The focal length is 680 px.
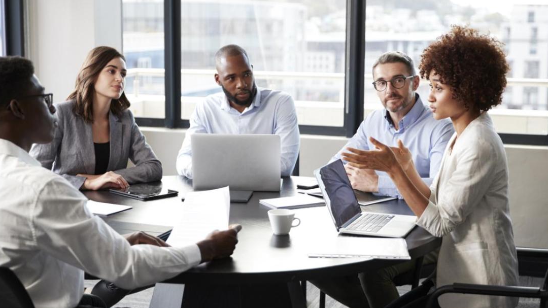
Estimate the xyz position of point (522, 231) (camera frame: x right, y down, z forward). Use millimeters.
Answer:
(1497, 464, 4119)

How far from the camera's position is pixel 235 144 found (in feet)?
8.74

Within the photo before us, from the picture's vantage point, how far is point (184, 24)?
4.95 metres

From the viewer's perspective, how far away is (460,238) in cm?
216

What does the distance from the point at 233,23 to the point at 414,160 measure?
2187mm

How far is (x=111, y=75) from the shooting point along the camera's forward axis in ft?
10.7

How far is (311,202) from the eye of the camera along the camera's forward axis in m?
2.58

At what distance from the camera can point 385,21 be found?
4488 millimetres

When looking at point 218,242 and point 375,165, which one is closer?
point 218,242

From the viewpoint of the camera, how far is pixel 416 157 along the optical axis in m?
3.12

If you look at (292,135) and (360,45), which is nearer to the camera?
(292,135)

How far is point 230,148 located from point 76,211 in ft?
3.82

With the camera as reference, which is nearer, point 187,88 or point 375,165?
point 375,165

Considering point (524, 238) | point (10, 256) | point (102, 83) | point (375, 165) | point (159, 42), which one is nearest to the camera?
point (10, 256)

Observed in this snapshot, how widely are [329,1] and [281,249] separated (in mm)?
2950

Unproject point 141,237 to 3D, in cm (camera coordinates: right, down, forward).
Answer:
(-37, 24, 193)

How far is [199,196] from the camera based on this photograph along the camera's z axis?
249cm

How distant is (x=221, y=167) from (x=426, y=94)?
2126 mm

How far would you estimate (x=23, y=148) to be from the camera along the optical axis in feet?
5.60

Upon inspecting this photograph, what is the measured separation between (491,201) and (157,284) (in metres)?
1.23

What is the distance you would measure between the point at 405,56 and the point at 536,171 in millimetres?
1381

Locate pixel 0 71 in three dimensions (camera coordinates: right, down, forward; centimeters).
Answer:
(-66, -20, 164)

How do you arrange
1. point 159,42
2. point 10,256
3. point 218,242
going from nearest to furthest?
point 10,256, point 218,242, point 159,42
